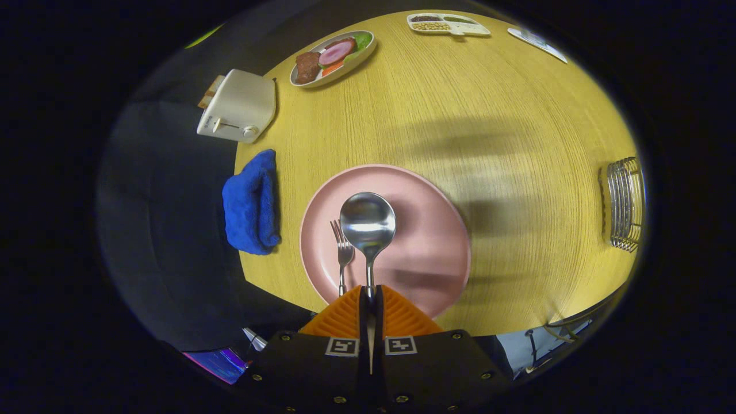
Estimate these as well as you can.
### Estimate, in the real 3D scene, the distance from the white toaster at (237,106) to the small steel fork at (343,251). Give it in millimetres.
It's about 356 mm.

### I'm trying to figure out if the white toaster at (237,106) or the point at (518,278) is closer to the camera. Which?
The closer one is the point at (518,278).

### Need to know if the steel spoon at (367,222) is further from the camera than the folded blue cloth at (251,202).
no

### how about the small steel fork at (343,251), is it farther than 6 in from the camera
yes

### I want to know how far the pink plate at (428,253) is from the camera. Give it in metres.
It's about 0.178 m away.

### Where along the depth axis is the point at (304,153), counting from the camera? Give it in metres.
Depth: 0.266 m.

